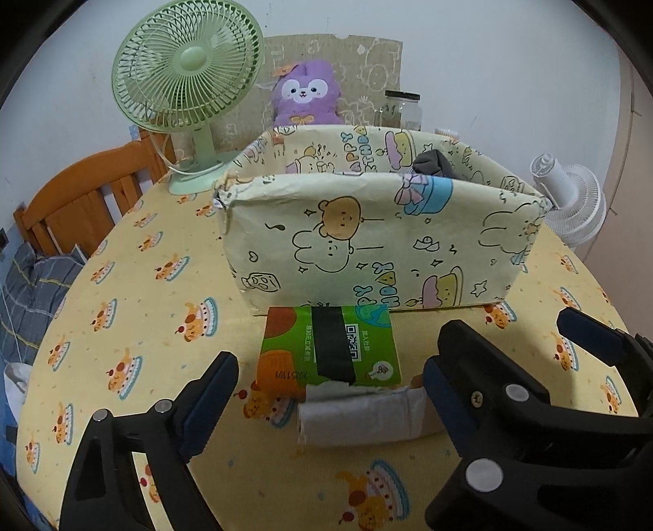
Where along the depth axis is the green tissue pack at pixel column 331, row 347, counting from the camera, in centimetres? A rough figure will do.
Its depth is about 13 cm.
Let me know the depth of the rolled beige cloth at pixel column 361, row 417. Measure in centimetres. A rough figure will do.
I'd estimate 10 cm.
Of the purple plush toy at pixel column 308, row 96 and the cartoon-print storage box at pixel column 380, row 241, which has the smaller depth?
The cartoon-print storage box is in front.
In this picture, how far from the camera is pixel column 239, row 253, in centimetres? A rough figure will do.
Maybe 12 cm.
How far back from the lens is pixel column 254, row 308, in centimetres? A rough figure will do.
That's 16 cm.
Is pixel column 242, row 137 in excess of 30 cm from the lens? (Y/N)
Y
